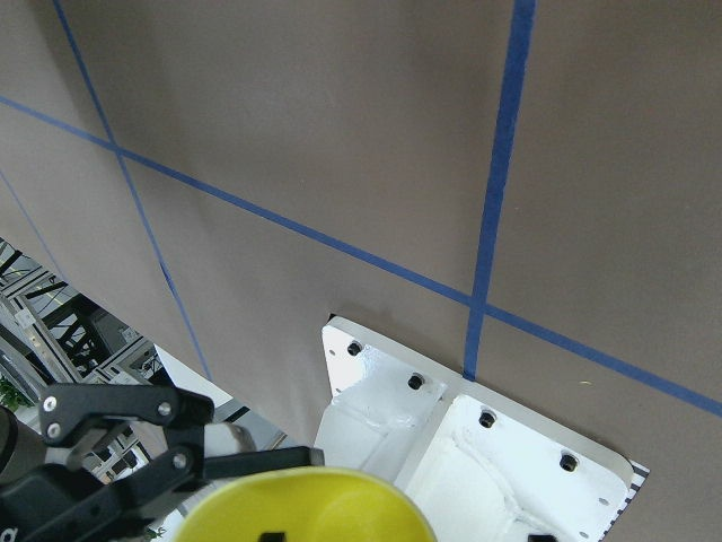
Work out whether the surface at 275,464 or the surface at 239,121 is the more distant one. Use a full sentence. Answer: Depth comparison of the surface at 275,464 and the surface at 239,121: the farther is the surface at 239,121.
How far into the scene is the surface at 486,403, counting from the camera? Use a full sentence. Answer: The camera is separated from the surface at 486,403 by 37.9 centimetres.
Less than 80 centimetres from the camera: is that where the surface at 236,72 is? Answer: yes
